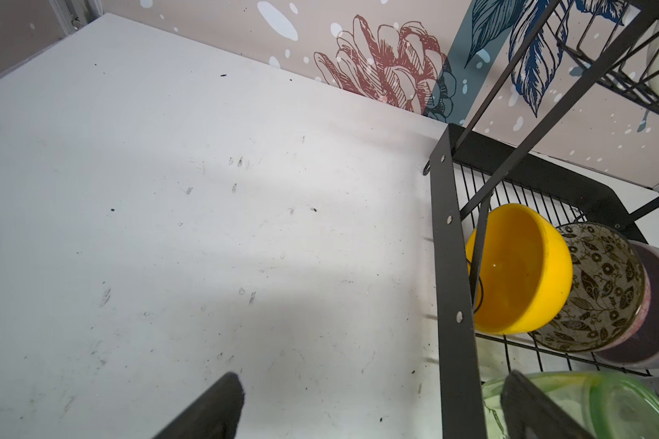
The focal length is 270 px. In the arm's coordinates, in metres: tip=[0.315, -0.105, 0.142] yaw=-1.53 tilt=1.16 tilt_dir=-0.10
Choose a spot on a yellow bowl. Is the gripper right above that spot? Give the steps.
Yellow bowl: pixel (527, 272)
Where the gripper would land: (310, 424)
Gap right in the picture ~ 0.169 m
Gap up in the picture ~ 0.103 m
Picture right, in the arm's axes = (cos(yaw), sin(yaw)) = (cos(-1.53), sin(-1.53)) = (0.041, -0.999)
Picture up, in the arm's axes = (-sin(yaw), cos(yaw)) = (0.999, 0.041)
Move = gap right * picture right + gap up * picture up = 0.169 * (0.041, -0.999) + 0.103 * (0.999, 0.041) = (0.110, -0.165) m
Goal = tip + move = (0.315, -0.105) + (0.110, -0.165) = (0.425, -0.270) m
Length of the move = sqrt(0.110**2 + (-0.165)**2) = 0.198 m
Lined up (within 0.02 m)? 0.198 >= 0.02, so no
